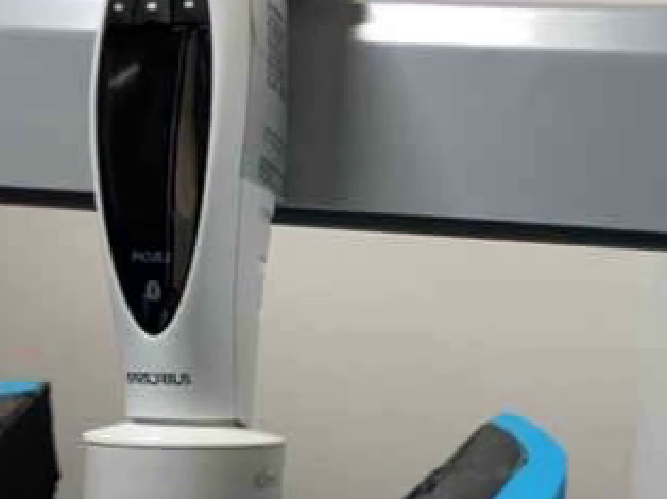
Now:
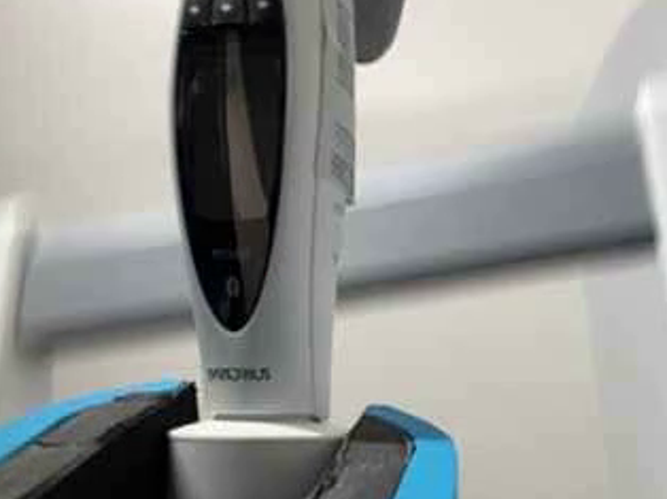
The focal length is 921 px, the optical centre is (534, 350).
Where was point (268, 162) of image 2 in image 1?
moved
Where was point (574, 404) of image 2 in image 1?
[605, 283]
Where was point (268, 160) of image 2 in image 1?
moved
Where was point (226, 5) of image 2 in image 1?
moved
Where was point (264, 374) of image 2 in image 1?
moved
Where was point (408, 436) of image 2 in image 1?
on the gripper
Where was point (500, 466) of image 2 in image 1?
[508, 335]
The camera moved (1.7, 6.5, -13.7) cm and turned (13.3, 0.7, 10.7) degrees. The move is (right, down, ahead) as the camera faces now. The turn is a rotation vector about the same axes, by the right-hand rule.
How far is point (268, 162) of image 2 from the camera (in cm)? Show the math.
In image 1: it moved, so can't triangulate
Depth ≈ 13.1 cm
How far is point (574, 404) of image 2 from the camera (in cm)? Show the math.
In image 1: (605, 283)
Lens distortion: small
Corrected for the turn = (605, 283) rotated by (-13.3, -0.7, -10.7) degrees = (601, 486)
Disparity in y = 486 − 404 = 82 px
Pixels from centre = 486 − 350 = 136 px
Depth = (focal length × move down − pixels from centre × move ahead) ÷ disparity = (921 × 6.5 − 136 × (-13.7)) ÷ 82 = (5986.5 − (-1863.2)) ÷ 82 = 7849.7 ÷ 82 = 95.7 cm
